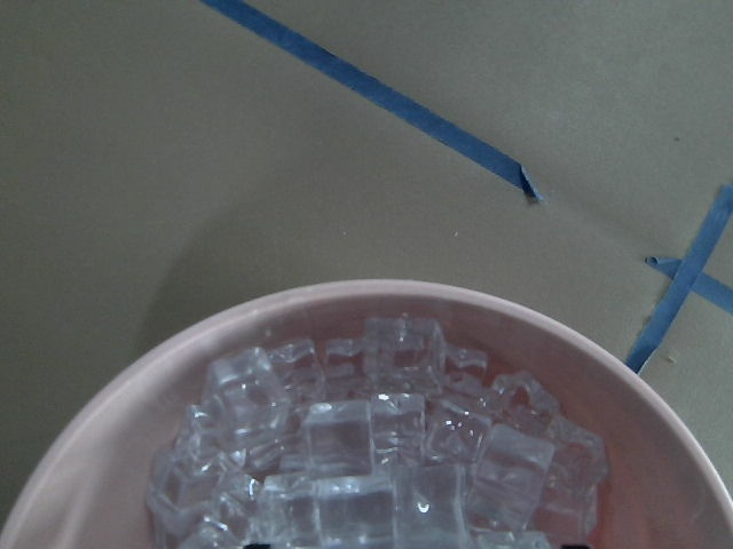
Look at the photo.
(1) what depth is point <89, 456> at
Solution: 14.2 centimetres
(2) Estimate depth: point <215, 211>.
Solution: 23.8 centimetres
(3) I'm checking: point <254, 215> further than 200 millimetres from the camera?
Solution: yes
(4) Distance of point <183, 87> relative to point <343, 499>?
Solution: 18.8 centimetres
